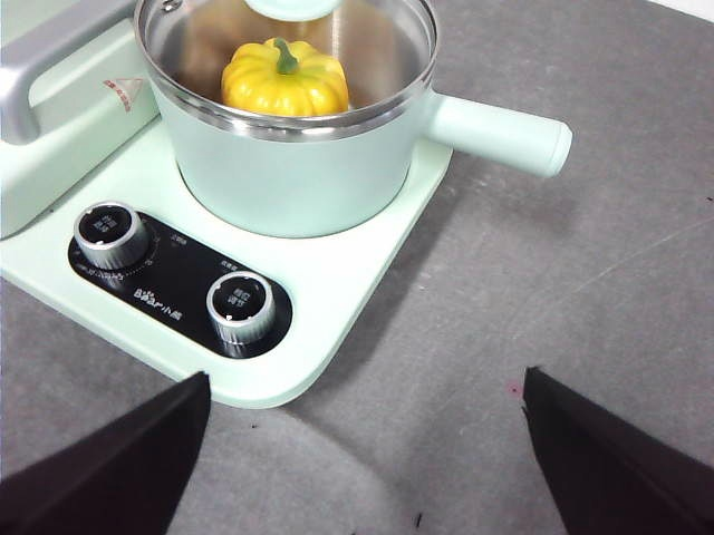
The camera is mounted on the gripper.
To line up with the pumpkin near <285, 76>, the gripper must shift left.
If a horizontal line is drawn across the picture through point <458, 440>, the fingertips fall above it.
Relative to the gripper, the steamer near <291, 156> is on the left.
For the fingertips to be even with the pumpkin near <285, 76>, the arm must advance 21.9 centimeters.
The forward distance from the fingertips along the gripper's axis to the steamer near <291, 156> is 14.3 centimeters.
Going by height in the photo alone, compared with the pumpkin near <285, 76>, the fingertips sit lower.
